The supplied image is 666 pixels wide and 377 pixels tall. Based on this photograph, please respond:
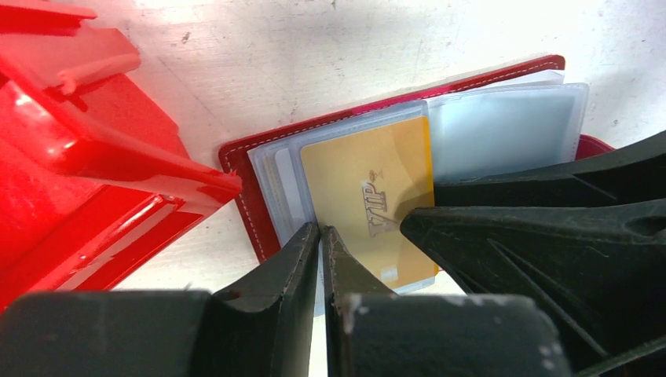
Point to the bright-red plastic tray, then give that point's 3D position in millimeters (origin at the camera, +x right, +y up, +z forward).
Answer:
[71, 141], at (-42, 8, 55)

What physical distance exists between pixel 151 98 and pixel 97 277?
65 millimetres

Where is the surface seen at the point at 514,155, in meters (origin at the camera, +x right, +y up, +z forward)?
(0.084, 0.017, 0.155)

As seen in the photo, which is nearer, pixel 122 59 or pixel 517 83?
pixel 122 59

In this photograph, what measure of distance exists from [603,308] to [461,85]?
0.326 ft

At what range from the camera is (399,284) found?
0.173 metres

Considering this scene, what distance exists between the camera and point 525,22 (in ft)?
0.477

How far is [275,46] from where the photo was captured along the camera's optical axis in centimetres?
12.7

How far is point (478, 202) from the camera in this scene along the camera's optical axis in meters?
0.153

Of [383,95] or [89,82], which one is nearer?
[89,82]

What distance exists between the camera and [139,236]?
0.105m

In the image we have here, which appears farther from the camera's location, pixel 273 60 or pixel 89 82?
pixel 273 60

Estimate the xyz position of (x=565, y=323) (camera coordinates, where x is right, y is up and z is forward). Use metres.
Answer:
(0.079, -0.044, 0.112)

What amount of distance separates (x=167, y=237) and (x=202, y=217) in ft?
0.043

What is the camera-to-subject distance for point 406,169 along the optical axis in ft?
0.487

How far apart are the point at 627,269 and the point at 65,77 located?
142 millimetres

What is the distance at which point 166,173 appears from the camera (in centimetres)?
7.8

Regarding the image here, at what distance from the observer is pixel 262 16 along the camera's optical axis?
0.122 m

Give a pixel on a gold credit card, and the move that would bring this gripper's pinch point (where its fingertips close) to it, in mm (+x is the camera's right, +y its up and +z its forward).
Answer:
[365, 177], offset (20, 24, -3)
